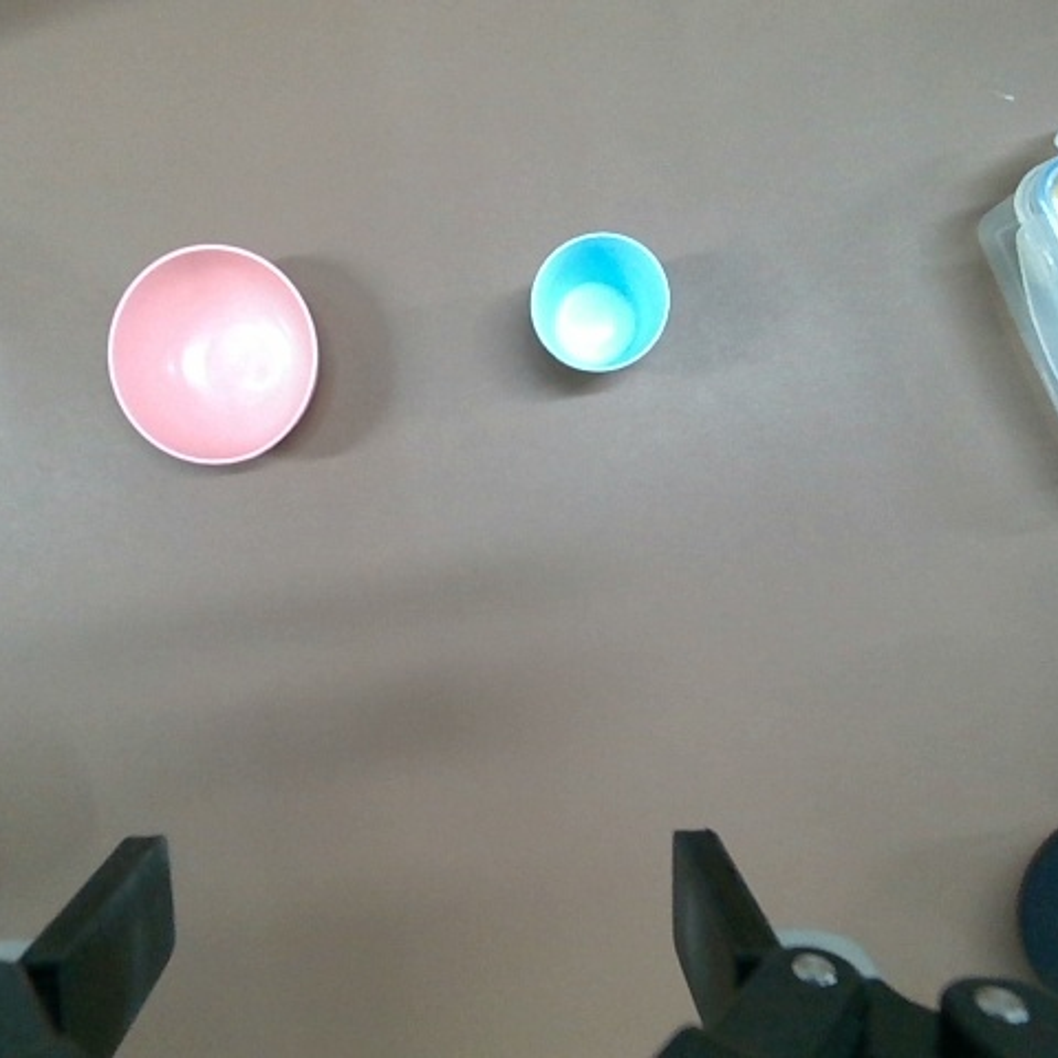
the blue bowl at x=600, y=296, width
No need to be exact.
roughly 3 in
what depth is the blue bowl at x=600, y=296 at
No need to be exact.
Approximately 21 in.
